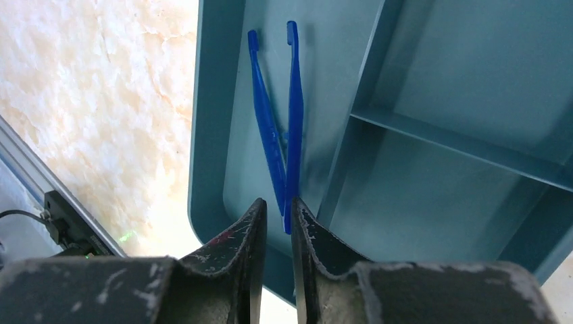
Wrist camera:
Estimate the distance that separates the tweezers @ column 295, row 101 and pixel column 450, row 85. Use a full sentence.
A string stretched from the tweezers @ column 295, row 101 to pixel column 450, row 85 would measure 6.5 centimetres.
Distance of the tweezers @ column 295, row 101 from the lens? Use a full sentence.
From where the picture was taken, the tweezers @ column 295, row 101 are about 13.9 centimetres away.
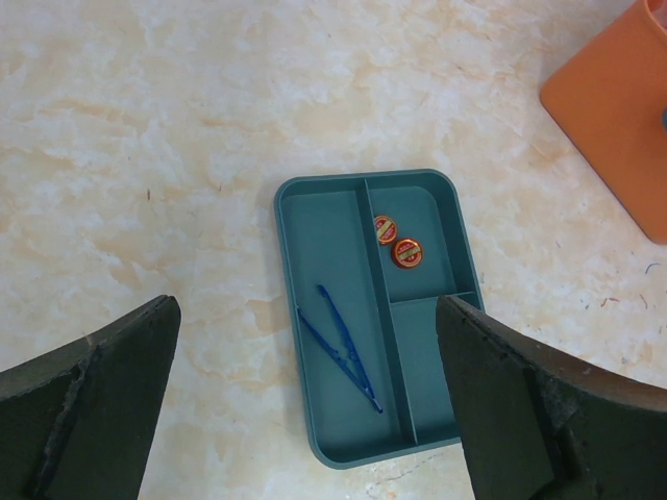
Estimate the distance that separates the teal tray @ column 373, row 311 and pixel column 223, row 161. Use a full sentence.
A string stretched from the teal tray @ column 373, row 311 to pixel column 223, row 161 would measure 17.4 centimetres.
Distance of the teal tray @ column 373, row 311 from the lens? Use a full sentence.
From where the picture was taken, the teal tray @ column 373, row 311 is about 36.9 centimetres away.
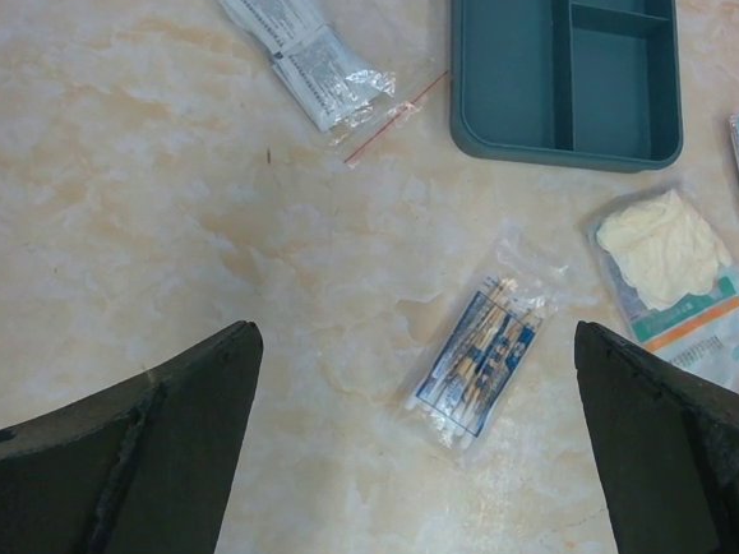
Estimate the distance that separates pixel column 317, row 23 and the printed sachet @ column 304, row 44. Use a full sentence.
A string stretched from pixel column 317, row 23 to the printed sachet @ column 304, row 44 would measure 1.5 centimetres.
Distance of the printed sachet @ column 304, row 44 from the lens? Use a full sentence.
From where the picture was taken, the printed sachet @ column 304, row 44 is about 32.8 centimetres away.
